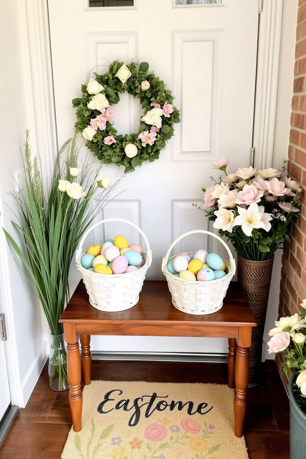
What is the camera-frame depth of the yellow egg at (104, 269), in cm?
191.4
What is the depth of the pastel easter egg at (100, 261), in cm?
197.5
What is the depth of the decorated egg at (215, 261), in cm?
195.3
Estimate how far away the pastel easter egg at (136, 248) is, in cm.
209.6
